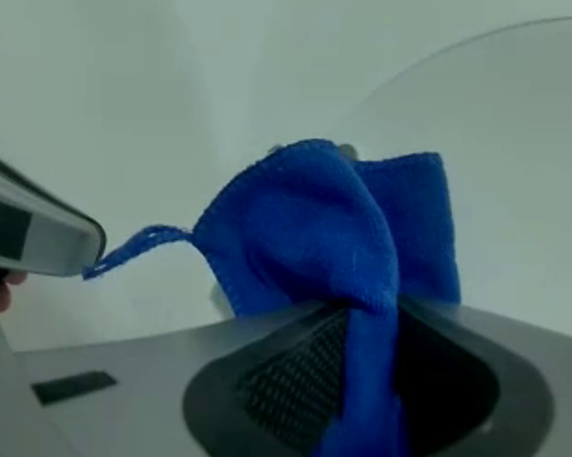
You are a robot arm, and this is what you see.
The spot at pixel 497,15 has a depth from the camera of 24.2 centimeters.
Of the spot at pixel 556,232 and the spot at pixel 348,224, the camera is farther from the spot at pixel 556,232.
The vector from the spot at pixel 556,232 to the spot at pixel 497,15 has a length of 32.0 centimeters.
